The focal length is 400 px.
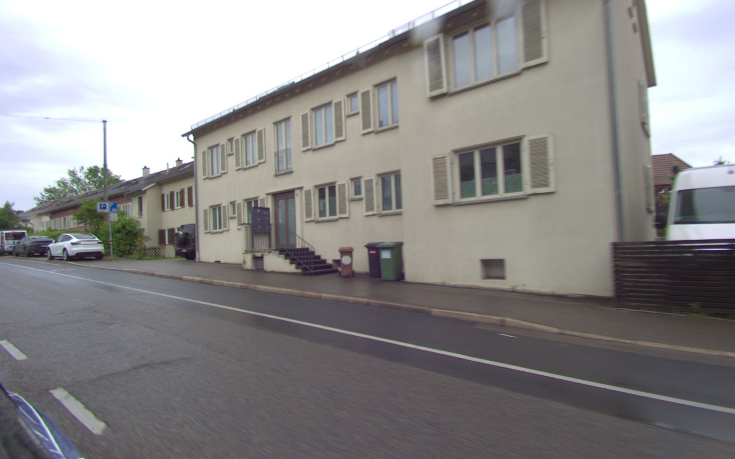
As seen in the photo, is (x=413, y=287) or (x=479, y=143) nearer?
(x=479, y=143)

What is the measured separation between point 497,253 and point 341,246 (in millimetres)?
6076

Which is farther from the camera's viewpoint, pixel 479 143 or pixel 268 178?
pixel 268 178

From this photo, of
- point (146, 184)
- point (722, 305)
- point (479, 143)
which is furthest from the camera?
point (146, 184)

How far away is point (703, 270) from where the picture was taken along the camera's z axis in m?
6.33

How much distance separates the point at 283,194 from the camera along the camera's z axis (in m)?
15.6

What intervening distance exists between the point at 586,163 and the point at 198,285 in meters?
11.3

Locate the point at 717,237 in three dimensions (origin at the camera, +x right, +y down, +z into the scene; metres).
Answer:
(5.63, 0.12, 6.50)

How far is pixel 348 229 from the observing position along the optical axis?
13464 millimetres

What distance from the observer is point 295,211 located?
15.0 meters

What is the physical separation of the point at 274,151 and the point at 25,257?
2366 centimetres

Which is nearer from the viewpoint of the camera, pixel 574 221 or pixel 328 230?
pixel 574 221

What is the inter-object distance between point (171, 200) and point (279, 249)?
19972mm

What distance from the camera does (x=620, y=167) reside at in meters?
7.76

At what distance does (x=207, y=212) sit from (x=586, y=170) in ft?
54.7

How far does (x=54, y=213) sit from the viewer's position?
48.0 metres

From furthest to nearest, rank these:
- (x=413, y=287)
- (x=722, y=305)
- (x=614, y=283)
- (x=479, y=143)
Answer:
(x=413, y=287) > (x=479, y=143) > (x=614, y=283) > (x=722, y=305)

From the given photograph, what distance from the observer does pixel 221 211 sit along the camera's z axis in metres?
18.5

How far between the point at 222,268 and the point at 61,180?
238 ft

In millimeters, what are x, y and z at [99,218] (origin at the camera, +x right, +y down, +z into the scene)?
(-19418, -763, 28246)

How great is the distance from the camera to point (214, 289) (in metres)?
11.9

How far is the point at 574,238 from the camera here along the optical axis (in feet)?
26.3

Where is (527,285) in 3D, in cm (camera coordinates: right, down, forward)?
(343, 117, 859)
